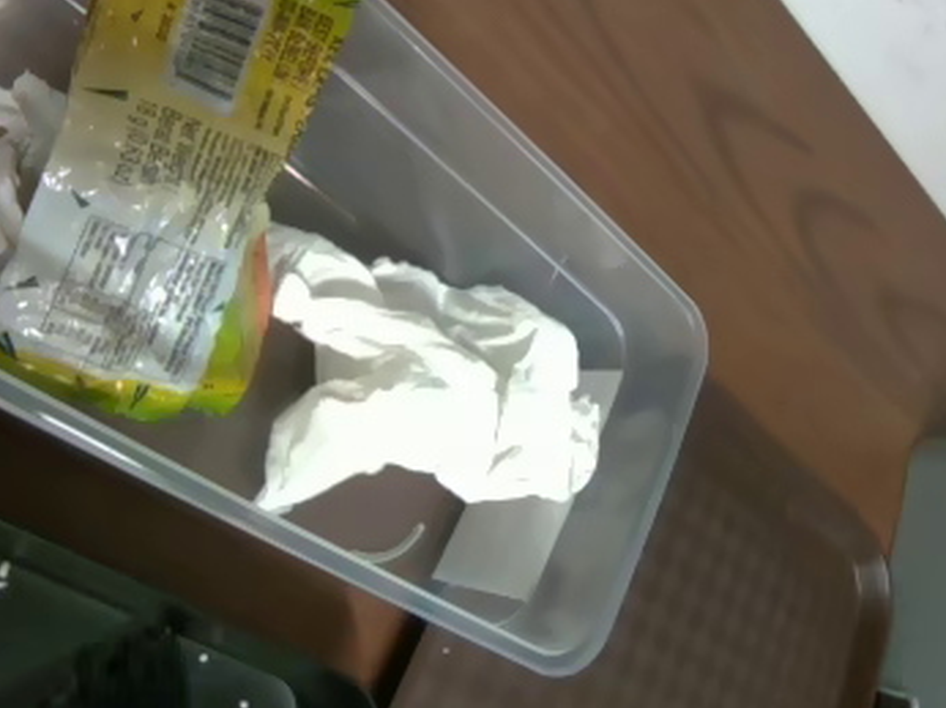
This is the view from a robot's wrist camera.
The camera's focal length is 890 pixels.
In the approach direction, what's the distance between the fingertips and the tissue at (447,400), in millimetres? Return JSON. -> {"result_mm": 179}
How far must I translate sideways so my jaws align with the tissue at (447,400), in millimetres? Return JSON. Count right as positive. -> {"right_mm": -50}
